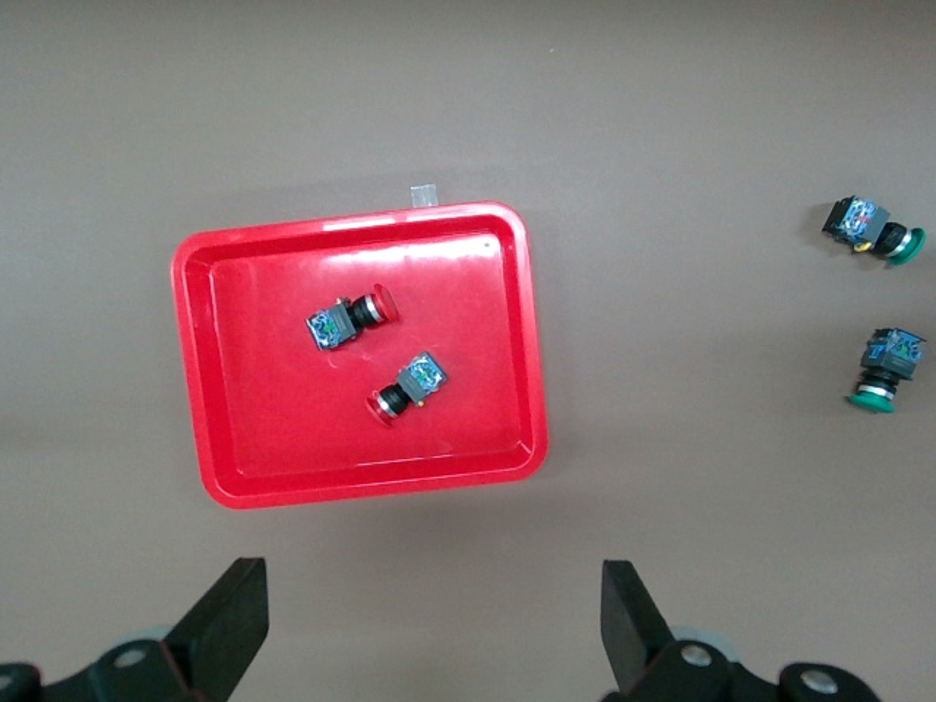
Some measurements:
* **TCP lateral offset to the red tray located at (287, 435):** 17.5cm left
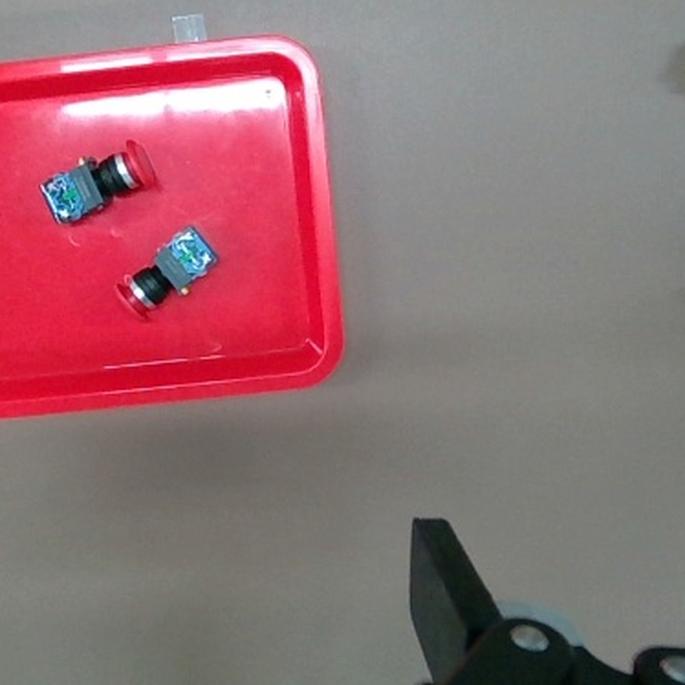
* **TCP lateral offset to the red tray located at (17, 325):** 17.5cm left
